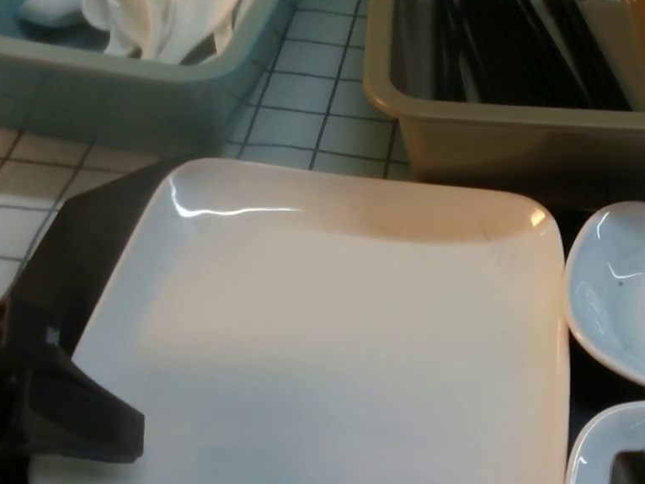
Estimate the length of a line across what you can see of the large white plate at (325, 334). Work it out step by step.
Real size ≈ 24.3 cm
Opposite edges: (77, 349), (567, 408)
Apparent size = √((567 - 77)² + (408 - 349)²) = 494 px
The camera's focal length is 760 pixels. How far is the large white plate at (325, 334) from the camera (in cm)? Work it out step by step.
Depth = focal length × real size / apparent size = 760 × 24.3 / 494 = 37.4 cm
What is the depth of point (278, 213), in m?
0.447
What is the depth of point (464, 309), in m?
0.418
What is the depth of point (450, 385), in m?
0.389
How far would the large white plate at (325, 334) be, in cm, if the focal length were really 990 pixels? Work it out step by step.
Depth = focal length × real size / apparent size = 990 × 24.3 / 494 = 48.7 cm
